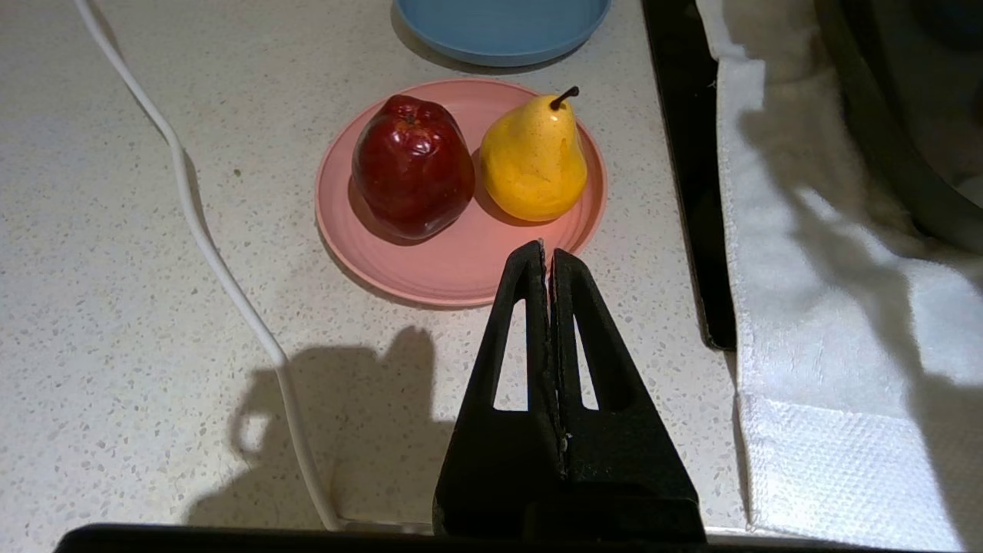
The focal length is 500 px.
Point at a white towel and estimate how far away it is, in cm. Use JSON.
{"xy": [858, 296], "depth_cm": 31.0}
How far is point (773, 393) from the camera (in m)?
0.284
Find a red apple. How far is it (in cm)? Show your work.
Position in the image: (411, 160)
Edge pixels: (379, 110), (448, 224)
Size in the image = √((448 - 379)² + (224 - 110)²) = 133 px
Physical size ≈ 7.4 cm
Distance = focal length × physical size / size in the image = 500 × 7.4 / 133 = 27.8 cm
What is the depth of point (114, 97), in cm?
39.0
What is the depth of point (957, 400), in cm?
27.9
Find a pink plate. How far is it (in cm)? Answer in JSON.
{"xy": [438, 271], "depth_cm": 31.6}
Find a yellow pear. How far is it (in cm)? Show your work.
Position in the image: (534, 166)
Edge pixels: (527, 102), (539, 221)
Size in the image = √((539 - 527)² + (221 - 102)²) = 120 px
Physical size ≈ 7.2 cm
Distance = focal length × physical size / size in the image = 500 × 7.2 / 120 = 30.0 cm
